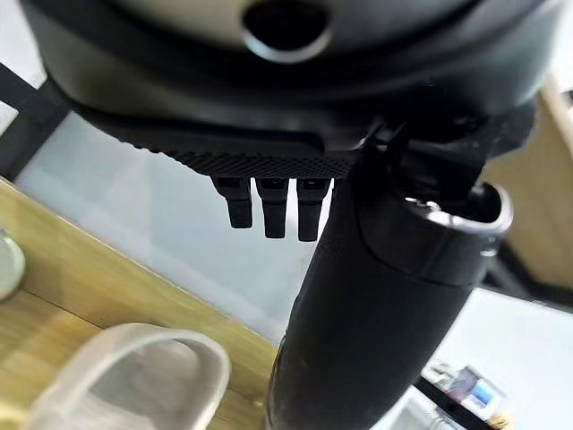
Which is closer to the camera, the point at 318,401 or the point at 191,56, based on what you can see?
the point at 191,56

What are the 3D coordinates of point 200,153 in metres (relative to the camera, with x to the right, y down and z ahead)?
(-0.025, -0.018, 0.067)

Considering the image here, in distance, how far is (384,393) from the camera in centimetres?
7.3

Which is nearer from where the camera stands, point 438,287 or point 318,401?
point 438,287

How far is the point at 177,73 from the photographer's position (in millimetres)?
49

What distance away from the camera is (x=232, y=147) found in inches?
2.48

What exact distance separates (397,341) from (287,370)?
38 mm

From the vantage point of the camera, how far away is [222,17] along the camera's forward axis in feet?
0.133

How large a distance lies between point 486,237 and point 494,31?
35 mm

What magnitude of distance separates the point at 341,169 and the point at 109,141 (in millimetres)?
342

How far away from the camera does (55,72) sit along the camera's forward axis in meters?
0.050

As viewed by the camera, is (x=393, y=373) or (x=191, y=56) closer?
(x=191, y=56)

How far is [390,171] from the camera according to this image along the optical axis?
0.180 ft

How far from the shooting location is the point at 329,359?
0.238ft

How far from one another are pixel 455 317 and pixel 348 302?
0.082ft

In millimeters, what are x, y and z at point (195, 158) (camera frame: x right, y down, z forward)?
(-27, -18, 71)

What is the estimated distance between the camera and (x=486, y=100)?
0.050m

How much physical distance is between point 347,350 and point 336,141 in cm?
5.2

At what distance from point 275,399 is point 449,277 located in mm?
74

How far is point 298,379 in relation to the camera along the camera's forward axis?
0.081 metres

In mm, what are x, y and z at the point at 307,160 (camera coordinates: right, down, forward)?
(2, -17, 70)
